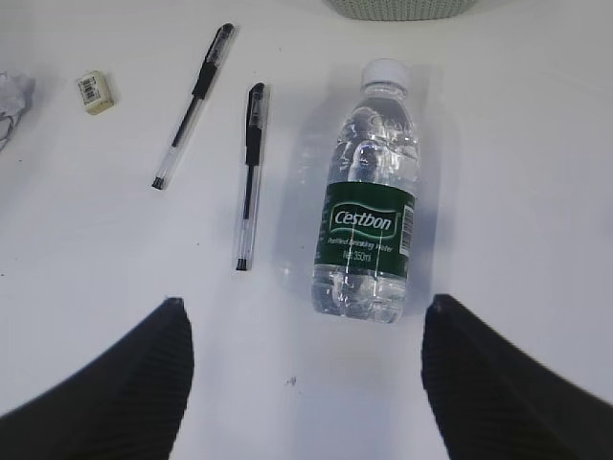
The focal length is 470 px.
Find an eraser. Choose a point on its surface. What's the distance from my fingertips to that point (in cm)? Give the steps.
Where the fingertips would meet: at (303, 311), depth ≈ 12.1 cm
Eraser: at (96, 94), depth ≈ 39.8 cm
Ahead = object depth - fingertip depth = 39.8 - 12.1 = 27.7 cm
Right of the fingertips ≈ -17.7 cm
Down from the fingertips ≈ -12.5 cm
Straight-line distance = sqrt(ahead^2 + right^2 + down^2) = sqrt(27.7^2 + (-17.7)^2 + (-12.5)^2) = 35.2 cm
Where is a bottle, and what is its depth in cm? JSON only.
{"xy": [370, 207], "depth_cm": 28.6}
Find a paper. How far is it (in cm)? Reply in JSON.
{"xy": [12, 100], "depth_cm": 42.9}
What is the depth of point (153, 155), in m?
0.39
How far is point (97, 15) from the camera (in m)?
0.43
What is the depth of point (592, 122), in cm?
32.8
